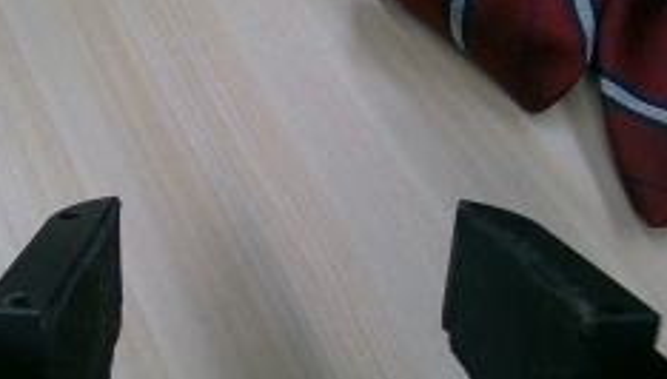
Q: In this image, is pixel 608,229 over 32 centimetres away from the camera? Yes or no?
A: no
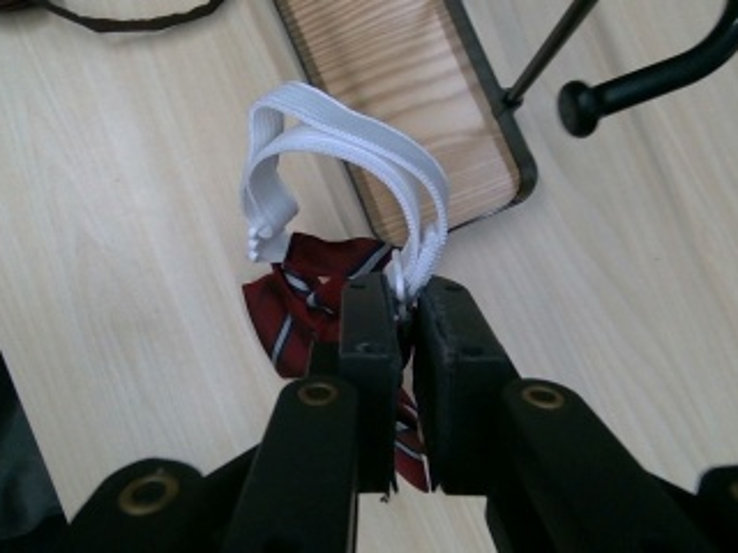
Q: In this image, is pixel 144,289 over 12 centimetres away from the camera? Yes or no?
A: yes
